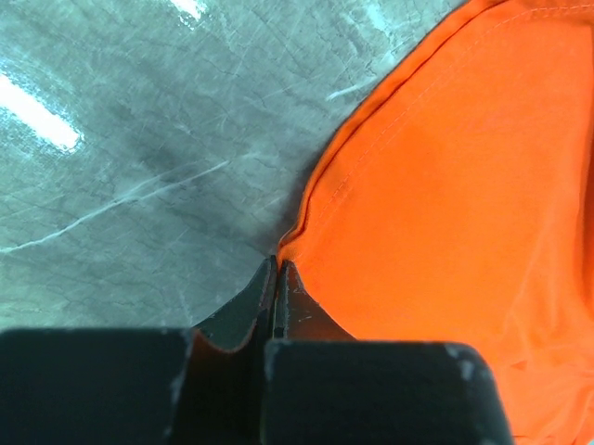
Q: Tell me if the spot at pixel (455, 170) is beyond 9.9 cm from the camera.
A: Yes.
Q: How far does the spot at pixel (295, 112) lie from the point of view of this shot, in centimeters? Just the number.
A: 14.7
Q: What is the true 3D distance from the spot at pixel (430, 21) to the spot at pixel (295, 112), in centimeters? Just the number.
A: 7.0
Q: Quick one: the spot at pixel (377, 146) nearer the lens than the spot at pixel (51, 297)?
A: No.
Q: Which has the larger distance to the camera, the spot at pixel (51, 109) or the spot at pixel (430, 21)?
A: spot at pixel (430, 21)
